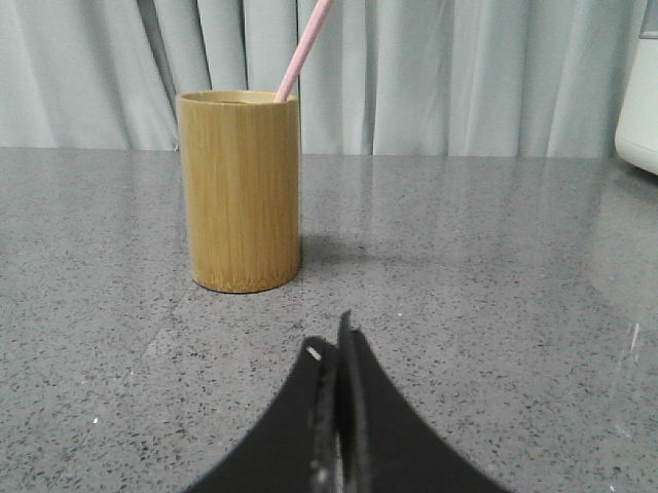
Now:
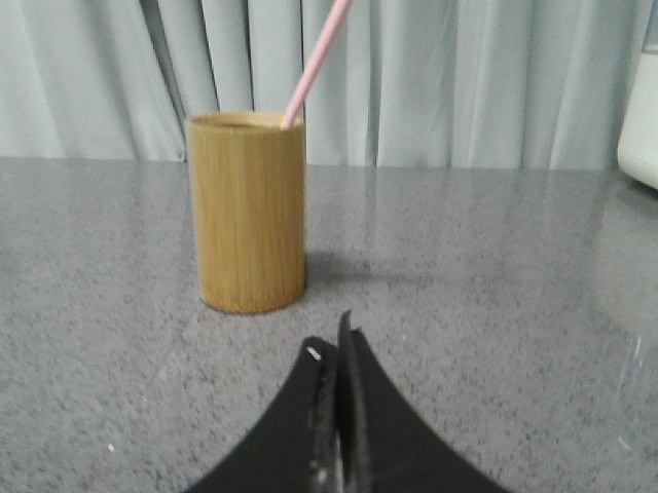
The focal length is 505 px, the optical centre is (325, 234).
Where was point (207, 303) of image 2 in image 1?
[198, 283]
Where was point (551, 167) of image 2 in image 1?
[548, 155]
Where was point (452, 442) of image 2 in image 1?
[450, 413]
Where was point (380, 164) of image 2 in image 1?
[377, 153]
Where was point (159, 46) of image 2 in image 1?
[153, 34]
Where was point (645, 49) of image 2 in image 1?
[643, 35]
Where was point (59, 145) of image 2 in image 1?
[51, 135]
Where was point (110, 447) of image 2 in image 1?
[95, 420]
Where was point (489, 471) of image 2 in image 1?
[489, 440]
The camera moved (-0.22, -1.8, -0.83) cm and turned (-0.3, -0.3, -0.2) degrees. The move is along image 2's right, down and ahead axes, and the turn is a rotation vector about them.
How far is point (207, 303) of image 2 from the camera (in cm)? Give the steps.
In image 1: (198, 283)
Lens distortion: small
Corrected for the turn = (198, 283) rotated by (0.3, 0.3, 0.2) degrees = (201, 280)
Disparity in y = 280 - 303 = -23 px
Pixels from centre = 280 - 234 = 46 px
Depth = (focal length * move down - pixels from centre * move ahead) / disparity = (505 * (-1.8) - 46 * (-0.83)) / (-23) = (-909 - (-38.18)) / (-23) = -870.82 / (-23) = 37.9 cm
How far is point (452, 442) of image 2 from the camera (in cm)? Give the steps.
In image 1: (450, 413)
Lens distortion: small
Corrected for the turn = (450, 413) rotated by (0.3, 0.3, 0.2) degrees = (452, 411)
Disparity in y = 411 - 442 = -31 px
Pixels from centre = 411 - 234 = 177 px
Depth = (focal length * move down - pixels from centre * move ahead) / disparity = (505 * (-1.8) - 177 * (-0.83)) / (-31) = (-909 - (-146.91)) / (-31) = -762.09 / (-31) = 24.6 cm
